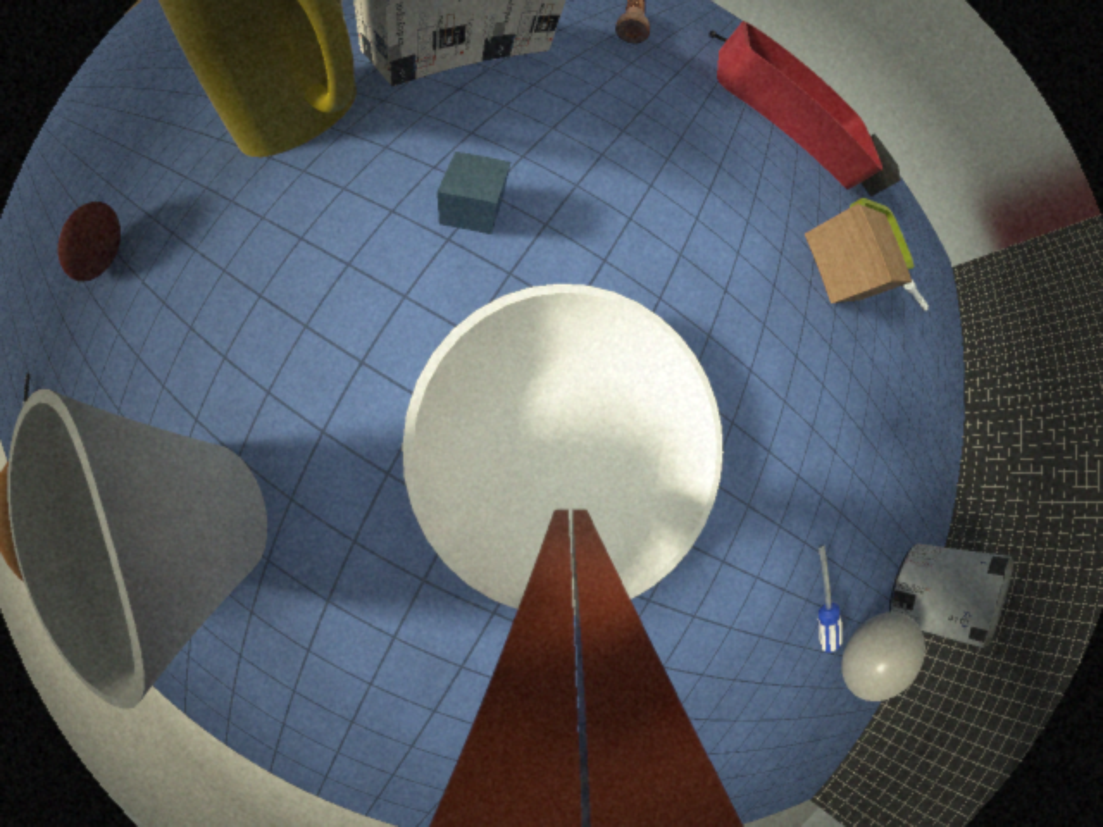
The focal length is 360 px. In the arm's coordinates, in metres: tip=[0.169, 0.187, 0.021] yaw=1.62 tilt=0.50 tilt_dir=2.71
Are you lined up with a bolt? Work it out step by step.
Bolt: at (633, 23)
Going straight down, the gripper lands at: (547, 504)
Error right in the picture ≈ 0.059 m
Error up in the picture ≈ 0.301 m
Picture right, in the arm's axes = (cos(yaw), sin(yaw)) = (cos(1.62), sin(1.62)) = (-0.049, 0.999)
Picture up, in the arm's axes = (-sin(yaw), cos(yaw)) = (-0.999, -0.049)
Move = error right * picture right + error up * picture up = 0.059 * (-0.049, 0.999) + 0.301 * (-0.999, -0.049) = (-0.304, 0.044) m
Goal = tip + move = (0.169, 0.187) + (-0.304, 0.044) = (-0.135, 0.231) m
Distance to move = sqrt((-0.304)^2 + 0.044^2) = 0.307 m
Lined up (within 0.02 m)? 0.307 >= 0.02, so no
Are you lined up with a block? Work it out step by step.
Block: at (857, 255)
Going straight down, the gripper lands at: (547, 504)
Error right in the picture ≈ 0.178 m
Error up in the picture ≈ 0.121 m
Picture right, in the arm's axes = (cos(yaw), sin(yaw)) = (cos(1.62), sin(1.62)) = (-0.049, 0.999)
Picture up, in the arm's axes = (-sin(yaw), cos(yaw)) = (-0.999, -0.049)
Move = error right * picture right + error up * picture up = 0.178 * (-0.049, 0.999) + 0.121 * (-0.999, -0.049) = (-0.130, 0.172) m
Goal = tip + move = (0.169, 0.187) + (-0.130, 0.172) = (0.039, 0.359) m
Distance to move = sqrt((-0.130)^2 + 0.172^2) = 0.216 m
Lined up (within 0.02 m)? 0.216 >= 0.02, so no
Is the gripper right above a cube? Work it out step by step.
Cube: at (473, 192)
Going straight down, the gripper lands at: (547, 504)
Error right in the picture ≈ -0.029 m
Error up in the picture ≈ 0.105 m
Picture right, in the arm's axes = (cos(yaw), sin(yaw)) = (cos(1.62), sin(1.62)) = (-0.049, 0.999)
Picture up, in the arm's axes = (-sin(yaw), cos(yaw)) = (-0.999, -0.049)
Move = error right * picture right + error up * picture up = -0.029 * (-0.049, 0.999) + 0.105 * (-0.999, -0.049) = (-0.103, -0.034) m
Goal = tip + move = (0.169, 0.187) + (-0.103, -0.034) = (0.066, 0.153) m
Distance to move = sqrt((-0.103)^2 + (-0.034)^2) = 0.108 m
Lined up (within 0.02 m)? 0.108 >= 0.02, so no
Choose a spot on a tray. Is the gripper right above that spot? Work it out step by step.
Tray: at (797, 105)
Going straight down, the gripper lands at: (547, 504)
Error right in the picture ≈ 0.191 m
Error up in the picture ≈ 0.267 m
Picture right, in the arm's axes = (cos(yaw), sin(yaw)) = (cos(1.62), sin(1.62)) = (-0.049, 0.999)
Picture up, in the arm's axes = (-sin(yaw), cos(yaw)) = (-0.999, -0.049)
Move = error right * picture right + error up * picture up = 0.191 * (-0.049, 0.999) + 0.267 * (-0.999, -0.049) = (-0.276, 0.178) m
Goal = tip + move = (0.169, 0.187) + (-0.276, 0.178) = (-0.107, 0.365) m
Distance to move = sqrt((-0.276)^2 + 0.178^2) = 0.328 m
Lined up (within 0.02 m)? 0.328 >= 0.02, so no
